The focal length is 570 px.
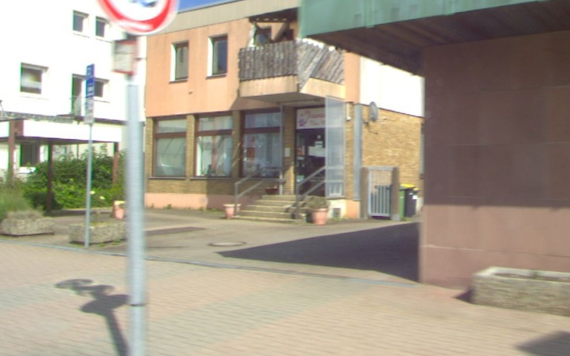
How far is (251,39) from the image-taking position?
18.1 m

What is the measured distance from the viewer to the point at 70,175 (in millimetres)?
25389

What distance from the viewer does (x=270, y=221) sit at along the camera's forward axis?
17102mm

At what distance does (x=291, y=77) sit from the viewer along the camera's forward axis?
1668 centimetres

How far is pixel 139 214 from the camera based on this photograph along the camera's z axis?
20.4 meters

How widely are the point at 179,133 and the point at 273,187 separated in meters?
5.58

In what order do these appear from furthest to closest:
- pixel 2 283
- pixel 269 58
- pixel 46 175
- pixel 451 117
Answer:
pixel 46 175 > pixel 269 58 > pixel 2 283 > pixel 451 117

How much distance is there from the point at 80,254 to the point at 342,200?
8.96 m

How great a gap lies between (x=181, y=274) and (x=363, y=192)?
33.4 feet

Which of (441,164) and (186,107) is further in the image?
(186,107)

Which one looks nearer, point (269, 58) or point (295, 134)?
point (269, 58)

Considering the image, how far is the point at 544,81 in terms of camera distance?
237 inches

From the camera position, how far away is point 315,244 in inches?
463

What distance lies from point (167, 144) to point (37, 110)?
702cm

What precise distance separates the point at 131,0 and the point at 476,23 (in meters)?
3.61

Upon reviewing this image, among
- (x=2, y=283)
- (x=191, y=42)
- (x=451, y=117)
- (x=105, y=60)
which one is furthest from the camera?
(x=105, y=60)

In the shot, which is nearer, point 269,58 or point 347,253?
point 347,253

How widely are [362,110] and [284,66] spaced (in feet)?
10.2

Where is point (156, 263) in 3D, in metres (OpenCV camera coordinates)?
(-1.98, 1.30, 9.57)

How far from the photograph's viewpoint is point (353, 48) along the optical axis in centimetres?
717

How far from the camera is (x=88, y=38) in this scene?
2927 cm

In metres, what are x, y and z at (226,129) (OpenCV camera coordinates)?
(-2.14, -1.78, 22.17)

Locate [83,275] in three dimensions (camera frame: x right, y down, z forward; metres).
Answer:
(-2.81, 1.34, 8.79)
